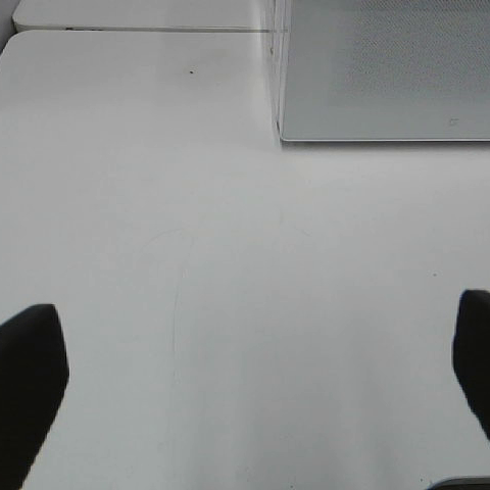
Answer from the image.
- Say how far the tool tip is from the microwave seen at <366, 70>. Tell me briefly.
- The gap from the gripper tips to the microwave seen at <366, 70> is around 15.9 in.
